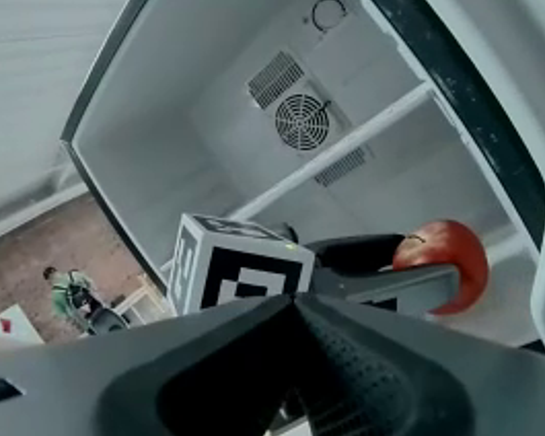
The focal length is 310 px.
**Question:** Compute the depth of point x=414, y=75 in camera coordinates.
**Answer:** 314 millimeters.

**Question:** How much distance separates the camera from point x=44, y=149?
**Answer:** 3302 millimeters.

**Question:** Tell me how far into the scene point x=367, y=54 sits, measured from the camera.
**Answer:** 329 millimeters.

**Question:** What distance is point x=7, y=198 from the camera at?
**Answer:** 3551 millimeters.

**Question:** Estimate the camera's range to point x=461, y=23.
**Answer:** 83 millimeters.

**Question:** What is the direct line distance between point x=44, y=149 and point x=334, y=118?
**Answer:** 4137 millimeters.

